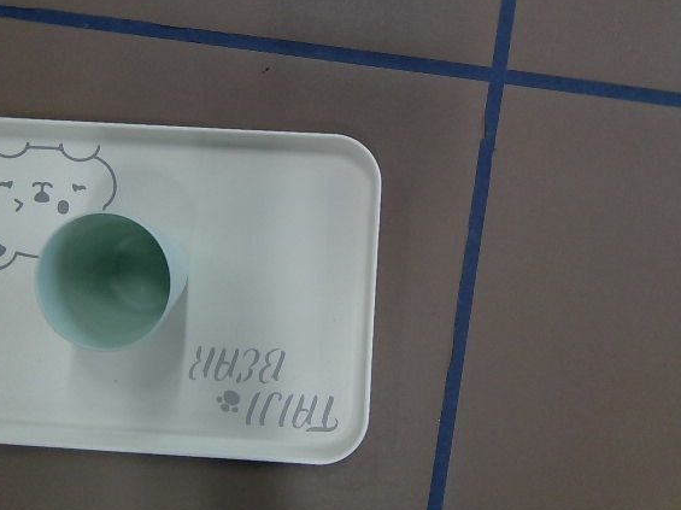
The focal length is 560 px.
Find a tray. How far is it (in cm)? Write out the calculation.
Location: (256, 370)
Opposite edges: (140, 451), (157, 127)
Size in the image = sqrt((157 - 140)^2 + (451 - 127)^2) = 324 px
Actual size: about 22.2 cm
Distance = focal length * actual size / size in the image = 560 * 22.2 / 324 = 38.4 cm
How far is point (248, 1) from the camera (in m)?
0.39
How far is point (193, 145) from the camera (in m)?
0.38
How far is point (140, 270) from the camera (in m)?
0.39
